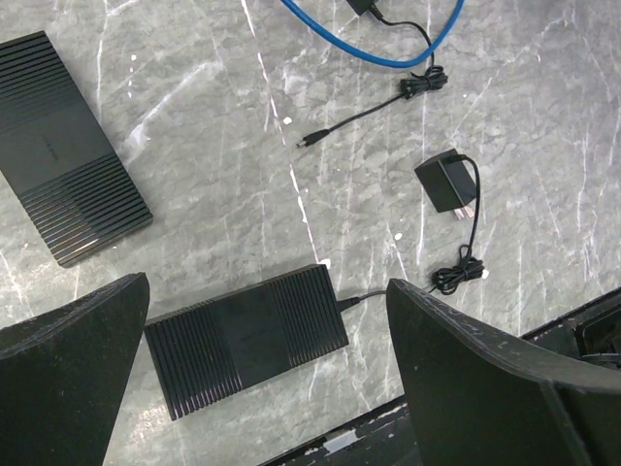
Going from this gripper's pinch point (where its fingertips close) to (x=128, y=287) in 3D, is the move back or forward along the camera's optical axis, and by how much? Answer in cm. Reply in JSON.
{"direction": "back", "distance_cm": 2.2}

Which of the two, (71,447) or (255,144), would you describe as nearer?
(71,447)

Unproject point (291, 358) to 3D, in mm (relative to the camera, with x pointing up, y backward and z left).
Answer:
(-92, -306, 14)

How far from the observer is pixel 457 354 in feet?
0.301

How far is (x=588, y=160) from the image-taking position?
1.671 ft

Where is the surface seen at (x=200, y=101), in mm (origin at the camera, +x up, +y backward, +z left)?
(103, -324, 87)

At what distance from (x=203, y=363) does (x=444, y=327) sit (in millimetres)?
218

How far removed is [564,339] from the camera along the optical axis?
1.499 feet

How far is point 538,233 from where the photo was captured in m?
0.461

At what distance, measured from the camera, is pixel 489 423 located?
78mm

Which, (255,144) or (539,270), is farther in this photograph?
(539,270)

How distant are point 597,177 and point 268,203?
412mm

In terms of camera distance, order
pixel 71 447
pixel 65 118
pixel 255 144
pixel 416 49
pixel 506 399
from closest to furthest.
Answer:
pixel 506 399
pixel 71 447
pixel 65 118
pixel 255 144
pixel 416 49

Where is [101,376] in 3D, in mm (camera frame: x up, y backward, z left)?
(-39, -109, 57)

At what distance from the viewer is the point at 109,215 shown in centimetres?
26.4

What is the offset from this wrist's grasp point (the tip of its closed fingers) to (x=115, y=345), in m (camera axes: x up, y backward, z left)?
(-0.014, 0.030, 0.041)

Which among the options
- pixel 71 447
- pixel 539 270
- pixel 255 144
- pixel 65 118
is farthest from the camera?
pixel 539 270

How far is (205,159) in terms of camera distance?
321 mm

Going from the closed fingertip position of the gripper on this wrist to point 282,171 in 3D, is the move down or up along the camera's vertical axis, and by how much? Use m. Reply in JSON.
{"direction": "up", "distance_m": 0.069}

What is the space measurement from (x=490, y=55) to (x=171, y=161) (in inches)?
14.21

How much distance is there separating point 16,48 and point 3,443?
27.3 centimetres

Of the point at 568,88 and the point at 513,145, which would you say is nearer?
the point at 513,145

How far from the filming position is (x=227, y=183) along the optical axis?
1.070 feet

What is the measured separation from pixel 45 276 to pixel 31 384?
22.5 centimetres

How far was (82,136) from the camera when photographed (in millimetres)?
263

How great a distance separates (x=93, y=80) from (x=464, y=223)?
0.348 metres

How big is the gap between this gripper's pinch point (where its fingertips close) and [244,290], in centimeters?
15.7
